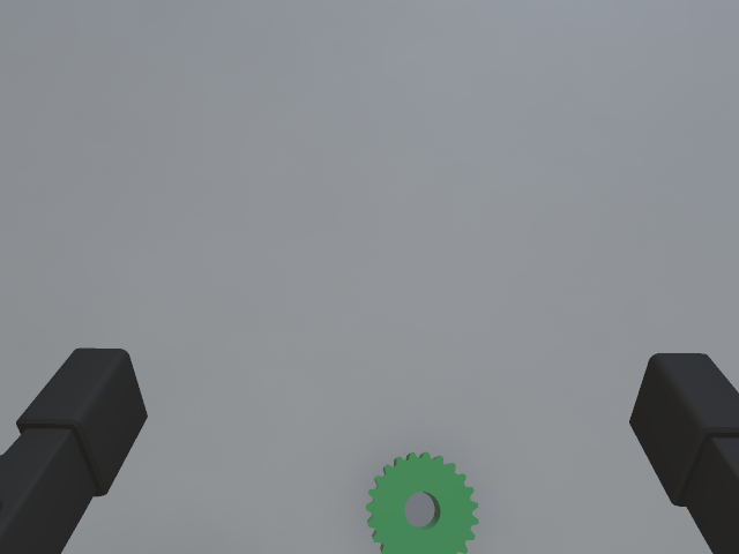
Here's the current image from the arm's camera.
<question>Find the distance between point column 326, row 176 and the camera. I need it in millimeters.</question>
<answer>264 millimeters.</answer>
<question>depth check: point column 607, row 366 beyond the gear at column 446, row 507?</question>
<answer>Yes.</answer>
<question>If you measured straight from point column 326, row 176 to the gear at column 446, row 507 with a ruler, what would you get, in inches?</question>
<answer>6.2 inches.</answer>
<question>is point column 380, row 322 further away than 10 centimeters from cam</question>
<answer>Yes.</answer>
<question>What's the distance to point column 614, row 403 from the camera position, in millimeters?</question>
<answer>225 millimeters.</answer>
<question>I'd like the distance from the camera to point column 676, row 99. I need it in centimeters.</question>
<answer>28.3 centimeters.</answer>
